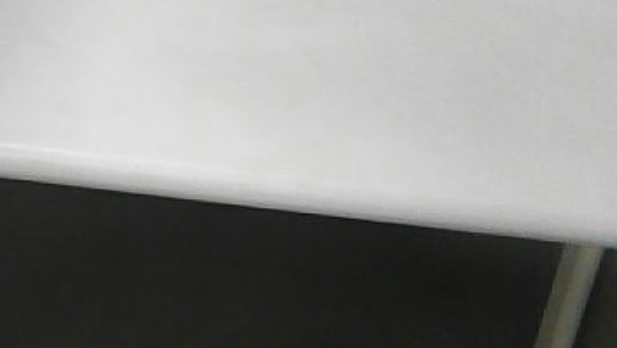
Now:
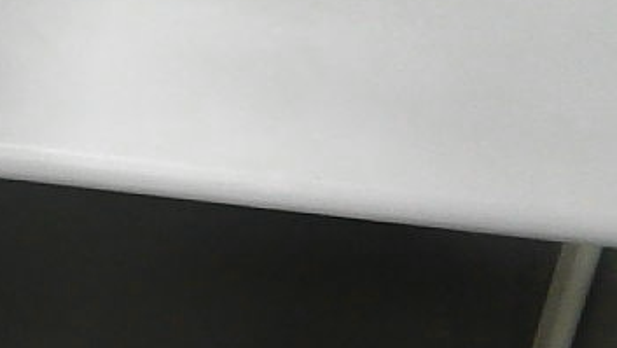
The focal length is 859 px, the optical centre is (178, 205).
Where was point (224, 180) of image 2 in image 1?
[227, 181]
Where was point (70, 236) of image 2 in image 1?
[72, 237]
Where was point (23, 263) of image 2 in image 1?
[25, 264]
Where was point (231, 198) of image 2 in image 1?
[234, 198]
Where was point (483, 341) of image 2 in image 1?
[484, 343]
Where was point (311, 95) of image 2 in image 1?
[314, 95]
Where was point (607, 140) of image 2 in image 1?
[609, 141]
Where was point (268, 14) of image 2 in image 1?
[271, 15]
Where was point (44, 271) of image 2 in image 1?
[46, 272]
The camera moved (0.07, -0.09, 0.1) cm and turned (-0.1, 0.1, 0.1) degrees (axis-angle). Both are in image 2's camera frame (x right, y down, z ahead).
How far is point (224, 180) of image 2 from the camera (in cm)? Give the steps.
In image 1: (227, 181)
Lens distortion: small
With the camera's turn undone = (227, 181) rotated by (0.1, -0.1, -0.1) degrees = (225, 179)
Shift in x = 225 - 224 = 1 px, too small to triangulate
Estimated depth ≈ 37.4 cm
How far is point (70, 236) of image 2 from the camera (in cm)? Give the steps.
In image 1: (72, 237)
Lens distortion: small
With the camera's turn undone = (72, 237) rotated by (0.1, -0.1, -0.1) degrees = (71, 236)
Shift in x = 71 - 70 = 1 px, too small to triangulate
Estimated depth ≈ 113.0 cm
